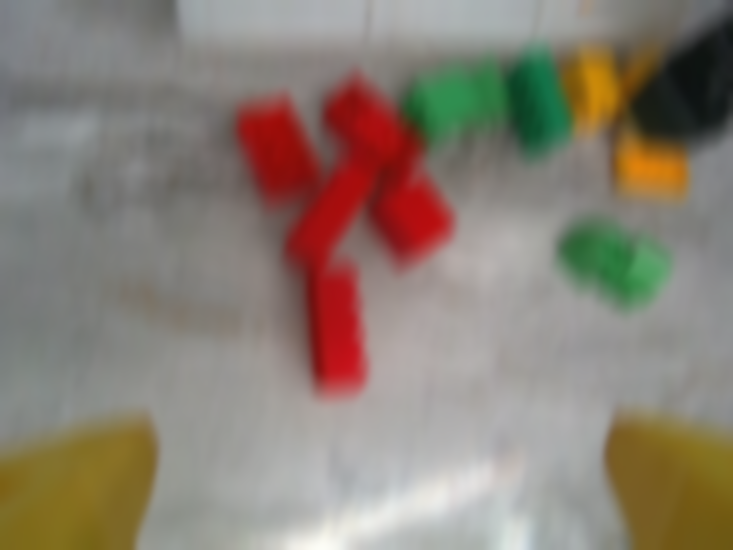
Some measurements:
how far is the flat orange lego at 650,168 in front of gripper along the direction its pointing 0.284 m
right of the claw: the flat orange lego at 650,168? Yes
